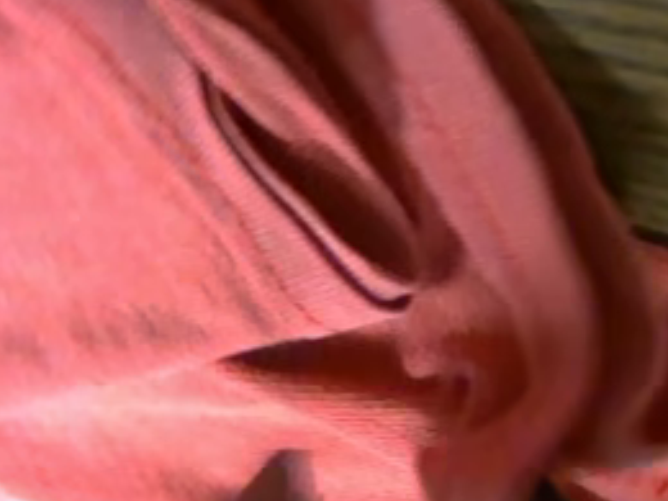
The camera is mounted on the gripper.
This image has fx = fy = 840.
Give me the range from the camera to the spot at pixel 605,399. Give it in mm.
The camera is 87 millimeters from the spot at pixel 605,399.
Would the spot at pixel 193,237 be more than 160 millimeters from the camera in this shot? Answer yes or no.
No
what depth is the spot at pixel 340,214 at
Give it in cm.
It's 8.8 centimeters away.
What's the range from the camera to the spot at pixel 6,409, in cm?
Maybe 13.5 centimeters.
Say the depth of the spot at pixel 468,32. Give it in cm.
I'd say 7.4 centimeters.
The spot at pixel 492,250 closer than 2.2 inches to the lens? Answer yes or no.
No
